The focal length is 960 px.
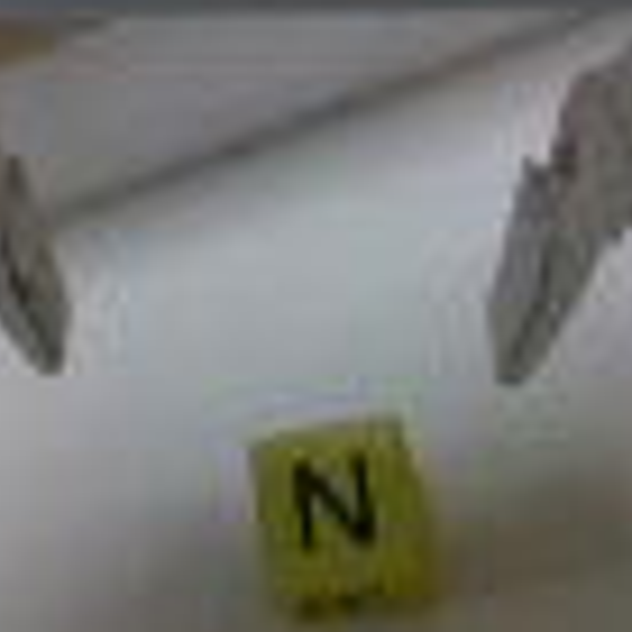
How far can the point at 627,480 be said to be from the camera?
0.22 metres

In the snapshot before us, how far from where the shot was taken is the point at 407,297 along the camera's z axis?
258 mm

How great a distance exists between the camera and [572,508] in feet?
0.73

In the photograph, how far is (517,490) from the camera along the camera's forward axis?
0.747 ft

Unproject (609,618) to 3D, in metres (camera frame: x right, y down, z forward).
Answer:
(0.063, 0.066, 0.211)

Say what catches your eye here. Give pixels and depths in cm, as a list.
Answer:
- yellow block [343, 508]: 19.9 cm

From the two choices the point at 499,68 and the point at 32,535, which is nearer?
the point at 32,535

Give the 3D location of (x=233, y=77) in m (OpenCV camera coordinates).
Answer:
(-0.023, -0.067, 0.272)

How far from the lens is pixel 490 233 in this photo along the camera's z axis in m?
0.26

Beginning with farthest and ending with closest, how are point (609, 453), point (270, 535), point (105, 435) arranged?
point (105, 435) → point (609, 453) → point (270, 535)

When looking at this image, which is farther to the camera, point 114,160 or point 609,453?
point 114,160

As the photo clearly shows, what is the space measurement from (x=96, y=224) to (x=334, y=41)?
8.9cm

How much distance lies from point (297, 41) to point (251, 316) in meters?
0.08

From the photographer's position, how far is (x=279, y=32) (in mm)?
264

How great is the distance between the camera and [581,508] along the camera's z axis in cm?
22.3

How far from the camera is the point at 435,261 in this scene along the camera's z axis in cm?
26.1

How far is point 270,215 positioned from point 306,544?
0.11 metres

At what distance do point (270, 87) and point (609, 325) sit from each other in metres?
0.12
